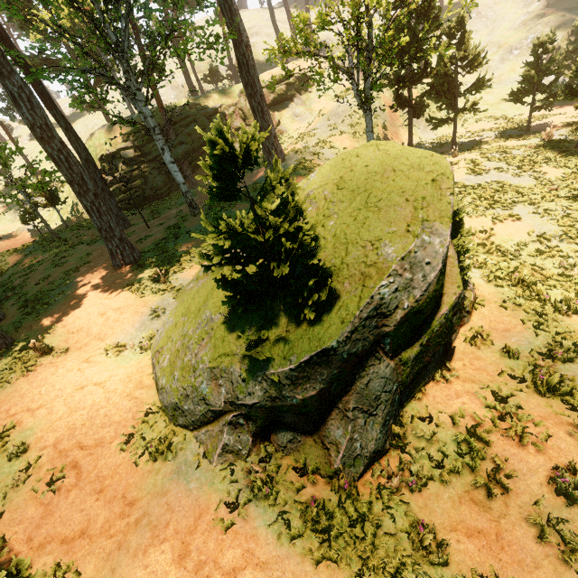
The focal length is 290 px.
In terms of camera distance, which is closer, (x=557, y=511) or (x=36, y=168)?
(x=557, y=511)

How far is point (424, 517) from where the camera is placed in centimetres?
564

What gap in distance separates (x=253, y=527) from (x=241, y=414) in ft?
6.86

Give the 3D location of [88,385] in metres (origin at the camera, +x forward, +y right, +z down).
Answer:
(9.70, -6.72, 3.23)

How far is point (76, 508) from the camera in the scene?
22.7ft

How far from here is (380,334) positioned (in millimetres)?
5711

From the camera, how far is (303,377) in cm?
567

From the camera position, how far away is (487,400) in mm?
6652

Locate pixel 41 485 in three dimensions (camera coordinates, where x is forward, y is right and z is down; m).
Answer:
(7.42, -6.37, 5.04)

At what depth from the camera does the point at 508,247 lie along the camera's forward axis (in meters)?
10.9

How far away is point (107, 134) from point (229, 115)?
13.7 metres

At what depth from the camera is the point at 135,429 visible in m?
8.29

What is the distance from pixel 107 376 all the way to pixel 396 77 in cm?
2612

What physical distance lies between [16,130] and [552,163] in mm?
104189

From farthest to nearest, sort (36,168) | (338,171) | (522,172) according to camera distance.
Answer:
(36,168), (522,172), (338,171)

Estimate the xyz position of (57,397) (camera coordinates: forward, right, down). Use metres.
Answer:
(9.55, -7.66, 3.60)

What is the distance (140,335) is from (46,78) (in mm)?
14229

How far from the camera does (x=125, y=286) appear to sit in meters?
14.5

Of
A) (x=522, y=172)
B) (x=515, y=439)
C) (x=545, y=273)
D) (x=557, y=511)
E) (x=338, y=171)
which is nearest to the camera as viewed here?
(x=557, y=511)

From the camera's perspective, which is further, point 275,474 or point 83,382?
point 83,382

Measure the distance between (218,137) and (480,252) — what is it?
33.9 feet

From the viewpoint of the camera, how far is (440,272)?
5.61 meters

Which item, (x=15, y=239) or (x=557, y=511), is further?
(x=15, y=239)
